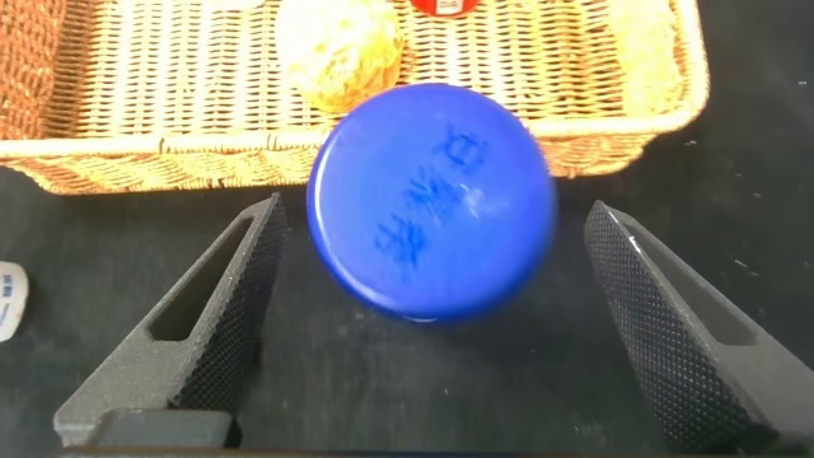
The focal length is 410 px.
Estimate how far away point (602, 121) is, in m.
0.20
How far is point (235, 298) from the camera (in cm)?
9.2
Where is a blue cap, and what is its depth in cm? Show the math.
Pixel: (434, 201)
Opposite edges: (322, 147), (541, 256)
Size in pixels = sqrt((541 - 322)^2 + (256 - 147)^2) = 245 px
Actual size ≈ 5.1 cm
Depth = focal length * actual size / size in pixels = 410 * 5.1 / 245 = 8.5 cm
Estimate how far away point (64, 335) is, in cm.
25.2
